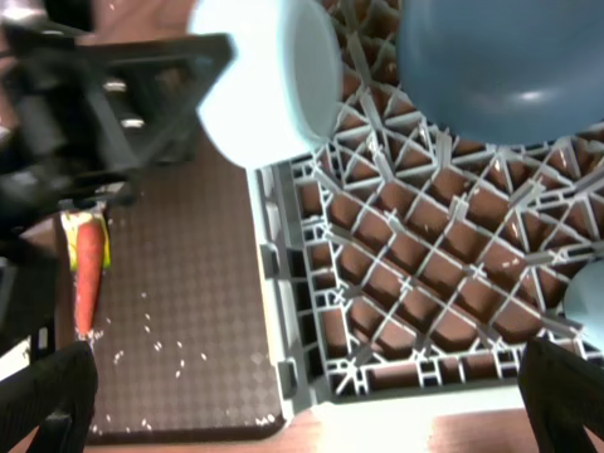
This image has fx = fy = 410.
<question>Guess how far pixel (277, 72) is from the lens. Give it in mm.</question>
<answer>215 millimeters</answer>
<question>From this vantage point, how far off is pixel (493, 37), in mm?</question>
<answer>291 millimeters</answer>
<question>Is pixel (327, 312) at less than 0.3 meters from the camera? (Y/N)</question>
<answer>N</answer>
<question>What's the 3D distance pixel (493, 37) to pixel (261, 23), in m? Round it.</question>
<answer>0.18 meters</answer>
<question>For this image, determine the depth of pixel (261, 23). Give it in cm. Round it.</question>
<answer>21 centimeters</answer>
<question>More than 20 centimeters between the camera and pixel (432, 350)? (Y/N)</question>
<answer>Y</answer>
